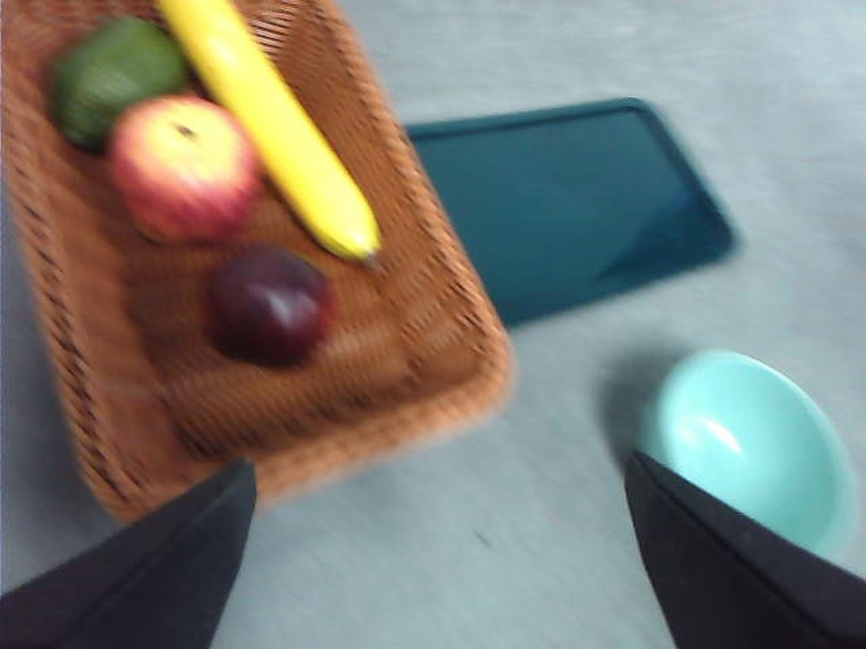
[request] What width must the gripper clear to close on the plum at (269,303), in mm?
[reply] It measures about 57 millimetres.
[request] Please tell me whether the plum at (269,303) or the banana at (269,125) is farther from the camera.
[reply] The banana, I'd say.
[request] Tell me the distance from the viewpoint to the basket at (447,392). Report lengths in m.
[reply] That's 0.302 metres.
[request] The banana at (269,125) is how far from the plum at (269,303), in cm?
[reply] roughly 11.8 centimetres
